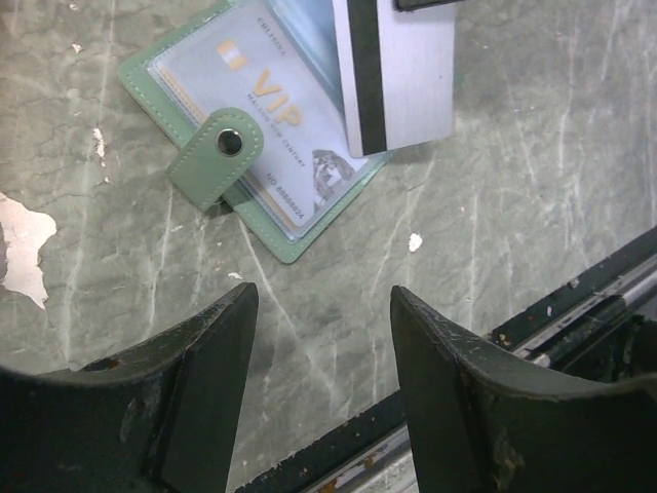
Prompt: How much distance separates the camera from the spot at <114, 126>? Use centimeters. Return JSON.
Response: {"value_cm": 15.4}

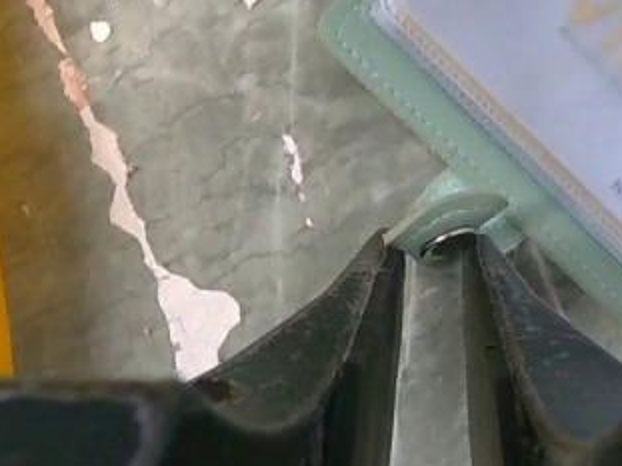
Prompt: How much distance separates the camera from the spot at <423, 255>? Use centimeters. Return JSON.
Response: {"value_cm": 17.4}

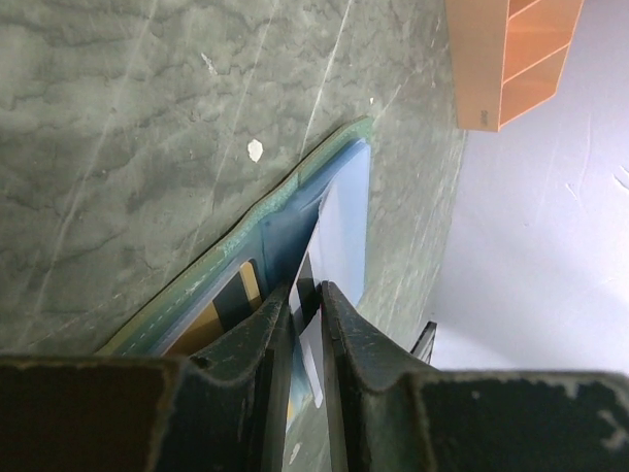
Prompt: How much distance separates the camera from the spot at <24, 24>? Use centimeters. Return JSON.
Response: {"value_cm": 6.2}

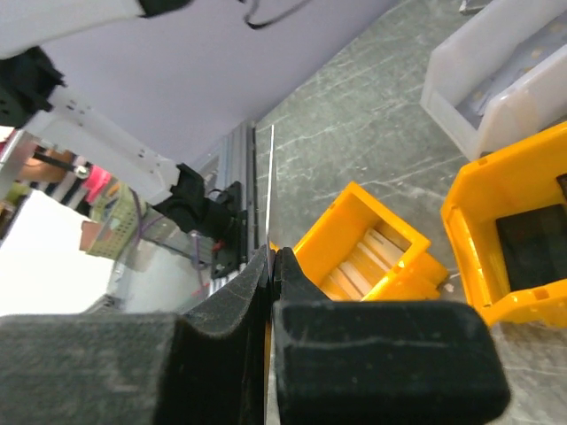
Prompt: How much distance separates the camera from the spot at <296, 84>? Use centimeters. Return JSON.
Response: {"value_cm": 76.0}

